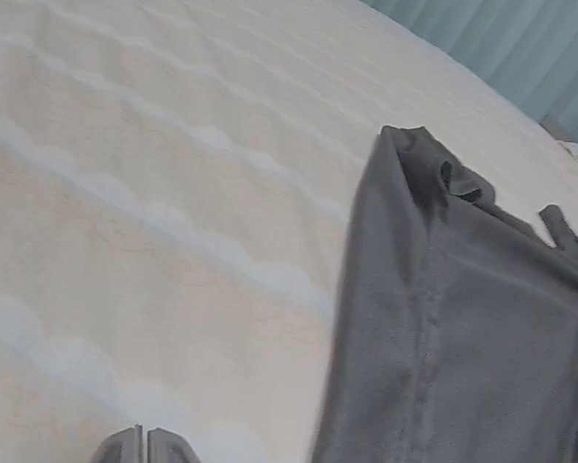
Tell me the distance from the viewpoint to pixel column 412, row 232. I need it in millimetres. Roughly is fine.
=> Depth: 248 millimetres.
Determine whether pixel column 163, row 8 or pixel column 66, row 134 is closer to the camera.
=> Pixel column 66, row 134 is closer to the camera.
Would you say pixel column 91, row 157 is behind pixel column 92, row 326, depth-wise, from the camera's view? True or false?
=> true
